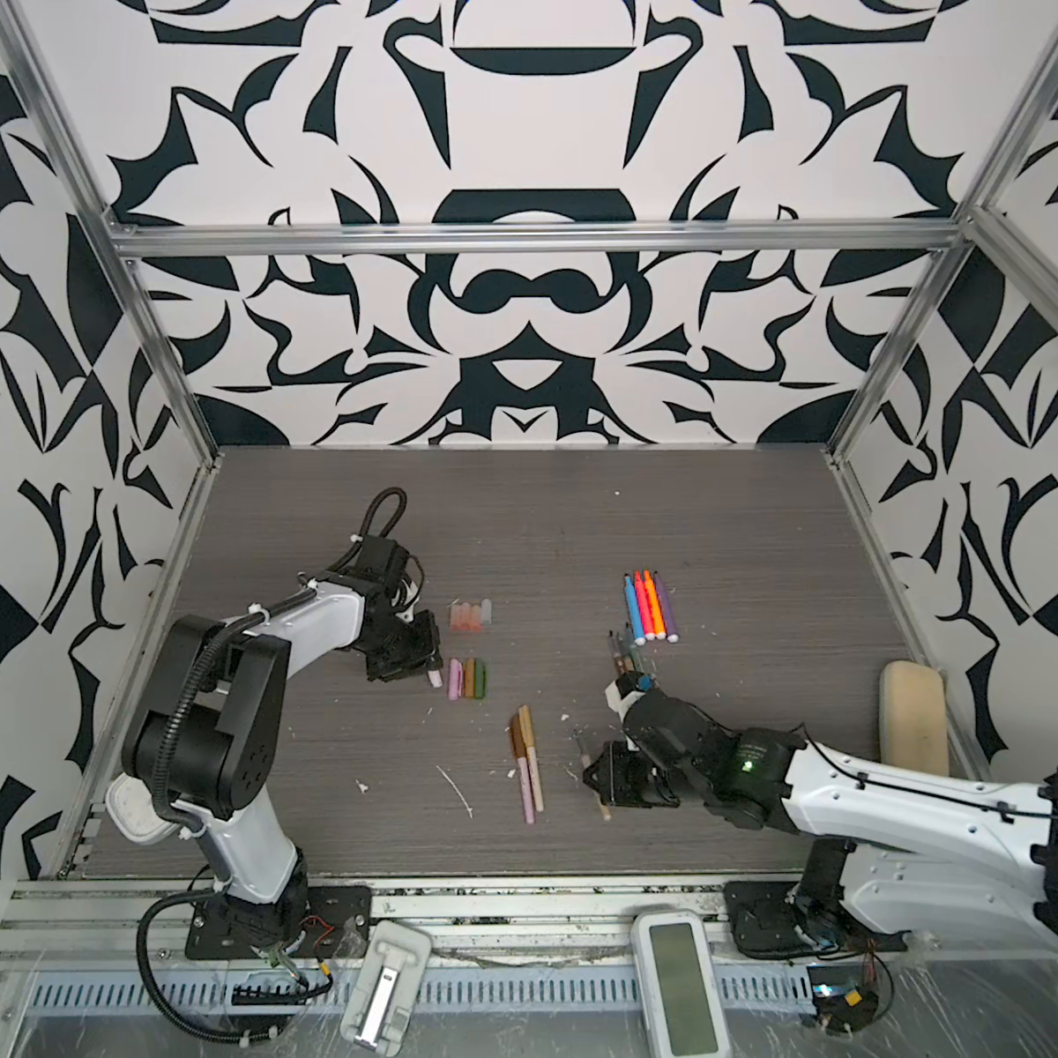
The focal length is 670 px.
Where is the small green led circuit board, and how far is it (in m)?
(841, 993), 0.718 m
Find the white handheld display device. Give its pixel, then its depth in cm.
(681, 995), 67.0 cm
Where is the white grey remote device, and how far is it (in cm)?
(384, 996), 68.8 cm
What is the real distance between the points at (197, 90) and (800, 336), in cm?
94.3
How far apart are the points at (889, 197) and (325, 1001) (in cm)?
121.9
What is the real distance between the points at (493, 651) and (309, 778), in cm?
29.7
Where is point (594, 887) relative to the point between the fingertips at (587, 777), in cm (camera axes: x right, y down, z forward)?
0.4, 11.7, -3.1
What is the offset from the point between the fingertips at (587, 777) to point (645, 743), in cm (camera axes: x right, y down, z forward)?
3.3, -9.9, -17.2
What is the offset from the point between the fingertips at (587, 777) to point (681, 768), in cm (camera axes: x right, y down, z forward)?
6.3, -8.1, -18.6
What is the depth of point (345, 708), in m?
0.920
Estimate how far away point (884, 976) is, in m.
0.703
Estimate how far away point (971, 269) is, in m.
0.957
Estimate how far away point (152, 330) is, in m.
1.047
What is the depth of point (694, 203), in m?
0.932
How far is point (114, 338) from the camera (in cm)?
99.1
